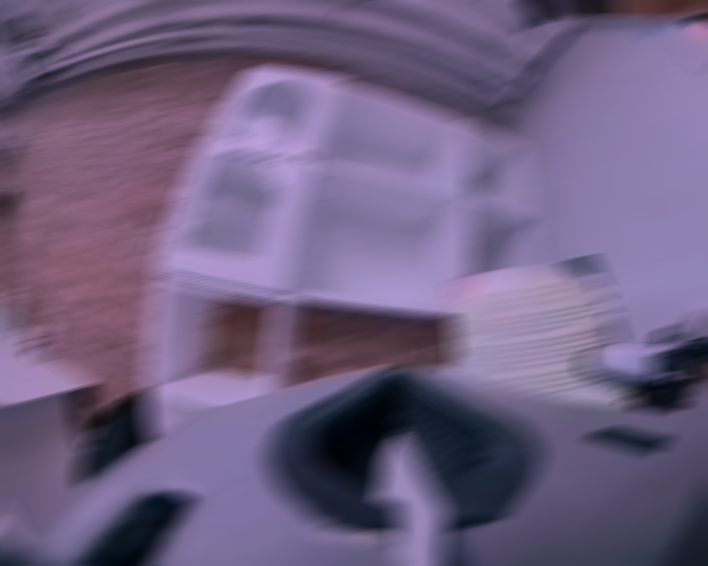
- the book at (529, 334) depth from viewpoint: 17.0 cm
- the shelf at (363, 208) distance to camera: 67.8 cm
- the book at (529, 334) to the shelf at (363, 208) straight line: 60.1 cm
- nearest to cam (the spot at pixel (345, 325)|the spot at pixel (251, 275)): the spot at pixel (251, 275)
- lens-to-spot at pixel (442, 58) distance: 75.9 cm
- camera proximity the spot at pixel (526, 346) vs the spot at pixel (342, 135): the spot at pixel (526, 346)
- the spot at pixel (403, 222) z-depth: 74.1 cm
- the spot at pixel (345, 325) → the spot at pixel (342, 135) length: 69.8 cm
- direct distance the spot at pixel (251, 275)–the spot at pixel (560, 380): 49.5 cm
